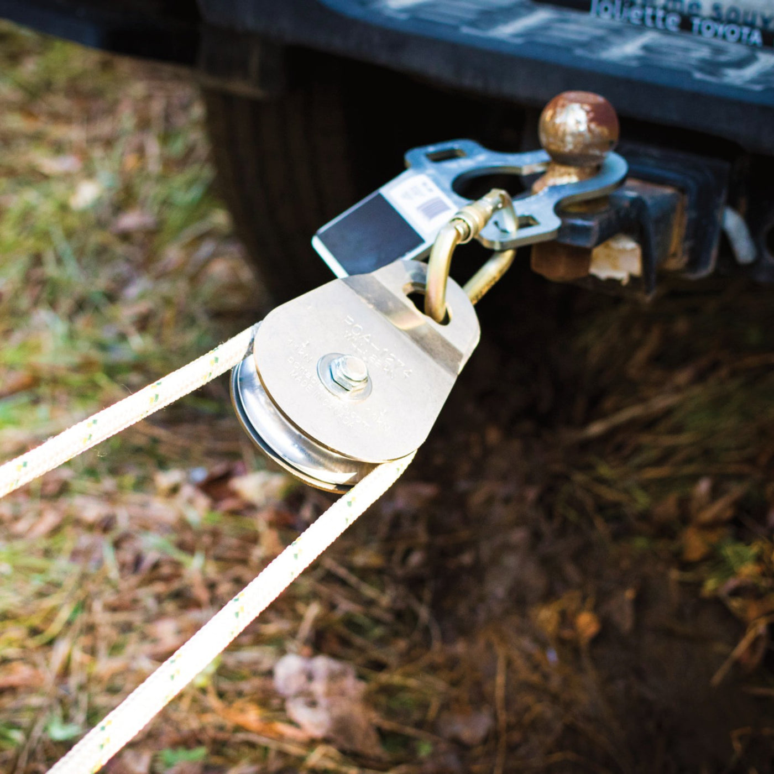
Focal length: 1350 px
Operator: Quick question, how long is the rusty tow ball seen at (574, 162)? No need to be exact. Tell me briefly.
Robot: About 112 mm.
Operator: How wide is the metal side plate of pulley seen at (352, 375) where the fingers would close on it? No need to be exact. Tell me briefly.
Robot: 98 mm or so.
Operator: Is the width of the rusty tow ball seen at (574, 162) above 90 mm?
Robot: no
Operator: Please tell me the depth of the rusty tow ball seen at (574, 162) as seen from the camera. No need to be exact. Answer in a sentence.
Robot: Its depth is about 817 mm.
